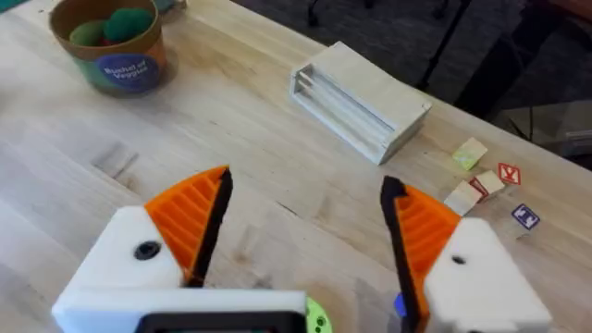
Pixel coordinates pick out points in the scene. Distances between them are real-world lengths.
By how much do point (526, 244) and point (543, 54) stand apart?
2274 millimetres

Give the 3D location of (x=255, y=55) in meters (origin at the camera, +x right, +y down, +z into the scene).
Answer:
(-0.077, -0.187, 0.593)

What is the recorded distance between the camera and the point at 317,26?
210.5cm

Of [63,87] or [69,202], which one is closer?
[69,202]

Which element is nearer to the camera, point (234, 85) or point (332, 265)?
point (332, 265)

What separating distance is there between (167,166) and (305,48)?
325 mm

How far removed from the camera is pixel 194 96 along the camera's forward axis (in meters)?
0.526

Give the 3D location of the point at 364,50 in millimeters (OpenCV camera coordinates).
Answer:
(387, -662, 2014)

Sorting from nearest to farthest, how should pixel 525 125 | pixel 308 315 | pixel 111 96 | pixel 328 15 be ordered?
pixel 308 315 → pixel 111 96 → pixel 525 125 → pixel 328 15

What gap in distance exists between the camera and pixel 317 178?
46.7 centimetres

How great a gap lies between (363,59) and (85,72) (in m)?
0.405

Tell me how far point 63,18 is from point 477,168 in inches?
24.78

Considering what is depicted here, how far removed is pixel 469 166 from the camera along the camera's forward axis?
488 millimetres

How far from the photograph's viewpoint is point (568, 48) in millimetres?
2209

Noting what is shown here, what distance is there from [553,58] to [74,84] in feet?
8.534

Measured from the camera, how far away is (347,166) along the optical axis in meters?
0.482

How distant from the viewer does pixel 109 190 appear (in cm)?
42.8

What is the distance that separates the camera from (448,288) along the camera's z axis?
114 mm

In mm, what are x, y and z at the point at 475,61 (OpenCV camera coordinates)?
(1070, -609, 2056)

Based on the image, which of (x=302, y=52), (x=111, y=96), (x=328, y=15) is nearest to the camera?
(x=111, y=96)

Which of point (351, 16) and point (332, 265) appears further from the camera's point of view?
point (351, 16)

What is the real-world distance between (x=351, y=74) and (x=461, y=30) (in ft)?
6.892

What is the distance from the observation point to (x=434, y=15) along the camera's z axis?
2272 mm
